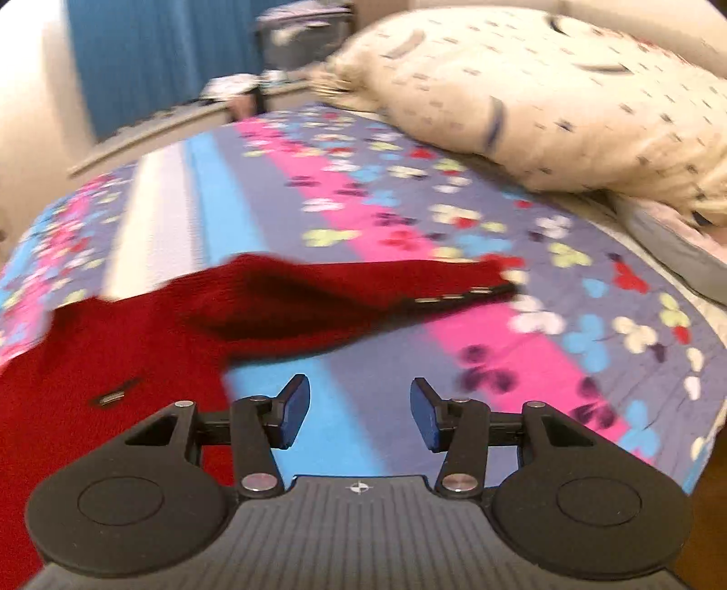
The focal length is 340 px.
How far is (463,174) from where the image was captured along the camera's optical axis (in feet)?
2.25

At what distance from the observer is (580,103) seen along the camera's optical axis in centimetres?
41.1

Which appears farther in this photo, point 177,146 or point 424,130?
point 177,146

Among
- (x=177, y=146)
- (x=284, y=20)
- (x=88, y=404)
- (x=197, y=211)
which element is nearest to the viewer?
(x=88, y=404)

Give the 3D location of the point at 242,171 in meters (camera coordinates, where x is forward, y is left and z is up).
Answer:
(0.808, 0.307, 0.346)

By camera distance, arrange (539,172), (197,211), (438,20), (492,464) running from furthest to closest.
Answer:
(438,20)
(197,211)
(539,172)
(492,464)

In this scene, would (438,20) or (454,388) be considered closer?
(454,388)

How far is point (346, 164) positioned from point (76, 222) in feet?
2.85

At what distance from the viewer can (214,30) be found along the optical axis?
1.64m

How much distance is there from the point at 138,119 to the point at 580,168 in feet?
8.68

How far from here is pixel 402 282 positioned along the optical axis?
39.4 cm

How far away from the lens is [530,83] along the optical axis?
1.544 ft

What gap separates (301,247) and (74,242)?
0.70 metres

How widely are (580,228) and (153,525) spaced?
648 millimetres

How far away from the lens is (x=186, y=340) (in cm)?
35.9

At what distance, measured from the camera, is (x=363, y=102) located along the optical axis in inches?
45.31

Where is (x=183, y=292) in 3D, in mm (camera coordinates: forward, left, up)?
(410, 235, 15)

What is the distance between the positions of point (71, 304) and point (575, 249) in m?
0.83

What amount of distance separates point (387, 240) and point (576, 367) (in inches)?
12.90

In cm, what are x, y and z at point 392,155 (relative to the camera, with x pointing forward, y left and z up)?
(79.0, -8.1, 36.9)

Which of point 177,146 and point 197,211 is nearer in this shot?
point 197,211

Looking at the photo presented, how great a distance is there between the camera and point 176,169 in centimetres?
92.1

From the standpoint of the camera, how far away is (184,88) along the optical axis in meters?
1.83
